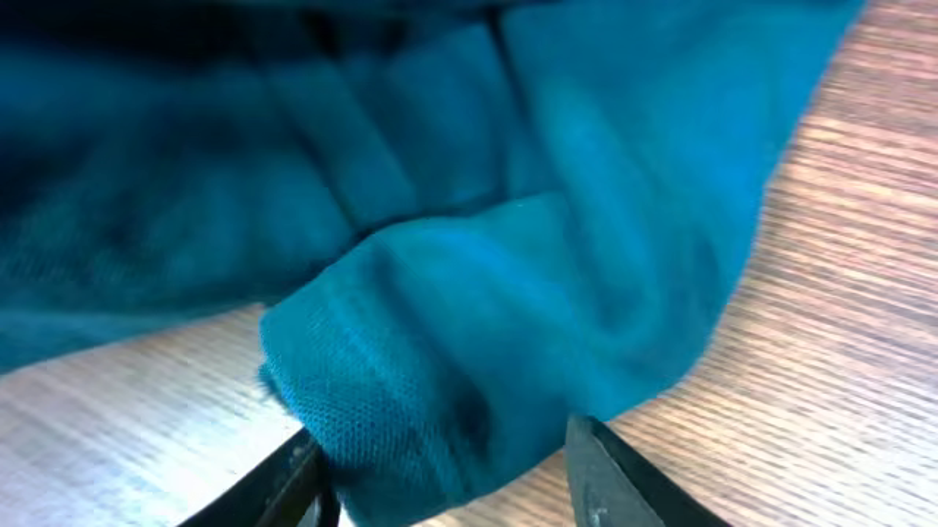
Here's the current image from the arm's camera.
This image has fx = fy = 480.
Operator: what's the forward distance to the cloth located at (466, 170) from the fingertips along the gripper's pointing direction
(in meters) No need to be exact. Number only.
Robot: 0.06
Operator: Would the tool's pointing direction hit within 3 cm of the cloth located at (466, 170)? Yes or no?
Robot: No.
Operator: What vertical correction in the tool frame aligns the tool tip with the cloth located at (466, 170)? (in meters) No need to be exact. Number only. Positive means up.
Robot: 0.04
